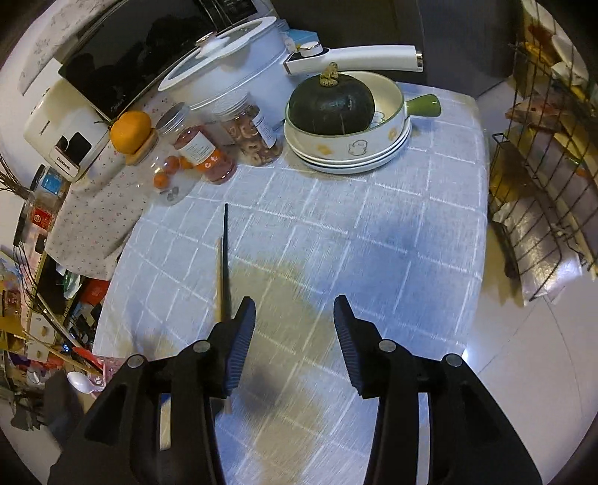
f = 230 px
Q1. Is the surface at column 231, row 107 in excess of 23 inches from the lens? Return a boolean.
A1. False

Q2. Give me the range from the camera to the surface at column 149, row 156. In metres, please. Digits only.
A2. 0.318

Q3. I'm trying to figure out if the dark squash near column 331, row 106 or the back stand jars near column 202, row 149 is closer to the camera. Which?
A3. dark squash

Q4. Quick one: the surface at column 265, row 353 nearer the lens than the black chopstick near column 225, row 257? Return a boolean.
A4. True

